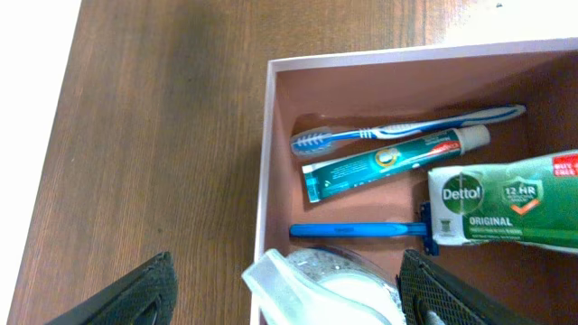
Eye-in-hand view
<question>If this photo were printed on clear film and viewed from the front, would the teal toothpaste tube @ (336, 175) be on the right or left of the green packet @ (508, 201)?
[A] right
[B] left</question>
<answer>B</answer>
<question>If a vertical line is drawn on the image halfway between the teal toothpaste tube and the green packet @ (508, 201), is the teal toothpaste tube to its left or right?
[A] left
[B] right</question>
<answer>A</answer>
